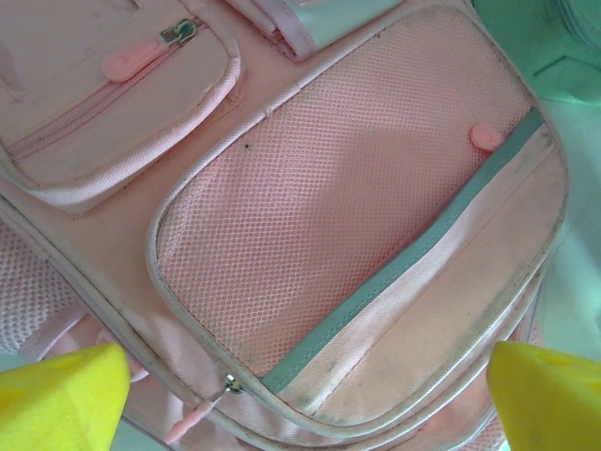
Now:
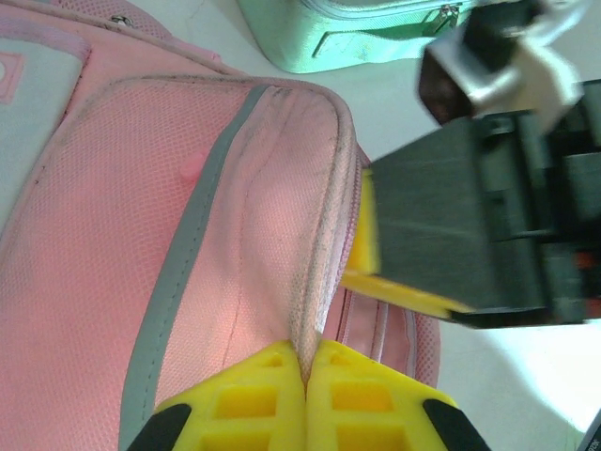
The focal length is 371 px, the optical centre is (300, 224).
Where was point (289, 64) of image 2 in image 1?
hidden
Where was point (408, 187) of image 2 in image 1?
out of view
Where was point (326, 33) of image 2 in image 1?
[564, 56]
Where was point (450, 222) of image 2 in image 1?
out of view
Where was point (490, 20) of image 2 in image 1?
moved
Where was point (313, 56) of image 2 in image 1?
[534, 75]
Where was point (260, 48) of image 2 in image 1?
hidden
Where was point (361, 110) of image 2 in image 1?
hidden
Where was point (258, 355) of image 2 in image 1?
moved
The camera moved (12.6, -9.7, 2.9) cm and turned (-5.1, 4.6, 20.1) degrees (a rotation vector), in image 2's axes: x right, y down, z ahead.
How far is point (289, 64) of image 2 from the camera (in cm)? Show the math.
In image 1: hidden, so can't triangulate
Depth ≈ 35.4 cm
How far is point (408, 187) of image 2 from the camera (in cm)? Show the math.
In image 1: out of view, so can't triangulate
Depth ≈ 11.4 cm
